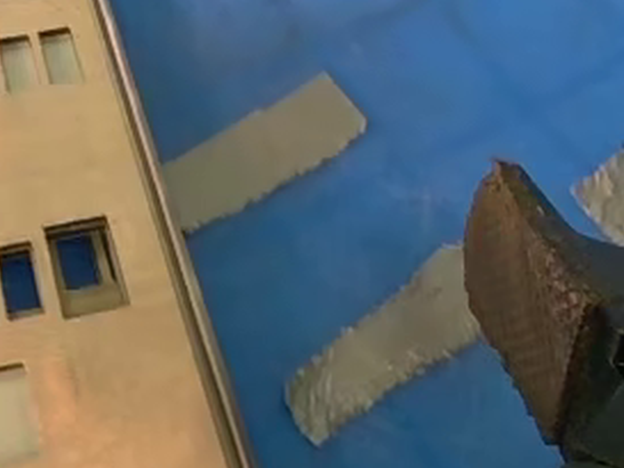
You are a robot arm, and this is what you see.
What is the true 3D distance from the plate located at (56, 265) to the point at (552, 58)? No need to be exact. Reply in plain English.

Straight-line distance, the plate located at (56, 265) to the point at (552, 58): 12cm.

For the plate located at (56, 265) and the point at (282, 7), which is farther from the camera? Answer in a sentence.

Of the plate located at (56, 265) and the point at (282, 7), the more remote from the camera is the point at (282, 7).

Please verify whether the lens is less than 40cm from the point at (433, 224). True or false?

True

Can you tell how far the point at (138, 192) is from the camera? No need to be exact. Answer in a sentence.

Judging by eye, the point at (138, 192) is 17cm from the camera.

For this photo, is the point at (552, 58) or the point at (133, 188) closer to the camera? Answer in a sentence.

The point at (552, 58) and the point at (133, 188) differ in depth, and the closer of them is the point at (133, 188).

